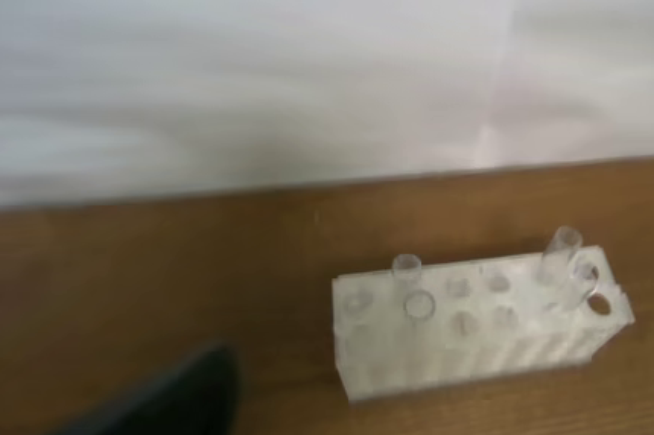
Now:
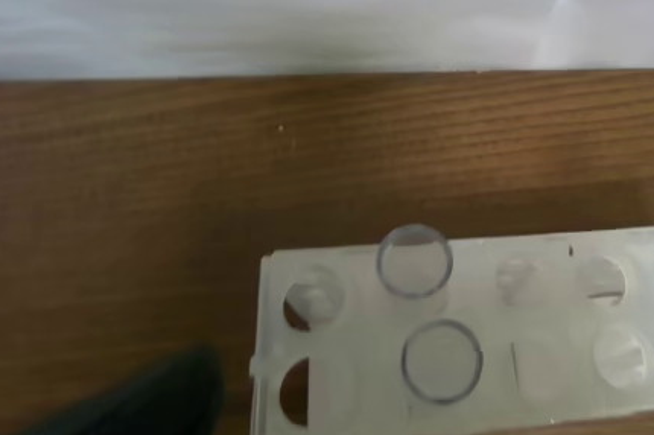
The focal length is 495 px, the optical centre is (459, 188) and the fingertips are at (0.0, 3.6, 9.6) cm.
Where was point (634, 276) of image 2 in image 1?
[514, 280]
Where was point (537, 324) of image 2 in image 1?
[466, 304]
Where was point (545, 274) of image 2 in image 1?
[471, 282]
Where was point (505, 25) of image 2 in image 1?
[453, 145]
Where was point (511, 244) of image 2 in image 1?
[453, 266]
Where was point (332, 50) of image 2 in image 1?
[344, 166]
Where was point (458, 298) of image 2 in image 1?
[428, 293]
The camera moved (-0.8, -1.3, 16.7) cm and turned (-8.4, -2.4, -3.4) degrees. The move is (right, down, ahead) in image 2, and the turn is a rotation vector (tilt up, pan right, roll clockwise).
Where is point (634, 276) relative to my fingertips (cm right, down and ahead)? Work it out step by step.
In image 1: (514, 280)
Lens distortion: small
Corrected for the turn = (514, 280) rotated by (8.4, 2.4, 3.4) degrees = (531, 210)
Disparity in x = 531 - 634 = -103 px
Pixels from centre = 531 - 459 = 72 px
Depth = (focal length * move right - pixels from centre * move ahead) / disparity = (495 * (-0.8) - 72 * 16.7) / (-103) = (-396 - 1202.4) / (-103) = -1598.4 / (-103) = 15.5 cm
Right of the camera = (x - centre x) * depth / focal length = (634 - 459) * 15.5 / 495 = 5.5 cm
Down from the camera = (y - centre y) * depth / focal length = (276 - 188) * 15.5 / 495 = 2.8 cm
From the fingertips = (right, down, depth) - fingertips = (5.5, 2.8, 15.5) - (0.0, 3.6, 9.6) = (5.5, -0.8, 5.9) cm
Between the fingers? no
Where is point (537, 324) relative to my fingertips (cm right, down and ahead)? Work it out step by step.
In image 1: (466, 304)
Lens distortion: small
Corrected for the turn = (466, 304) rotated by (8.4, 2.4, 3.4) degrees = (482, 230)
Disparity in y = 230 - 324 = -94 px
Pixels from centre = 230 - 188 = 42 px
Depth = (focal length * move down - pixels from centre * move ahead) / disparity = (495 * (-1.3) - 42 * 16.7) / (-94) = (-643.5 - 701.4) / (-94) = -1344.9 / (-94) = 14.3 cm
Right of the camera = (x - centre x) * depth / focal length = (537 - 459) * 14.3 / 495 = 2.3 cm
Down from the camera = (y - centre y) * depth / focal length = (324 - 188) * 14.3 / 495 = 3.9 cm
From the fingertips = (right, down, depth) - fingertips = (2.3, 3.9, 14.3) - (0.0, 3.6, 9.6) = (2.3, 0.3, 4.7) cm
Between the fingers? no
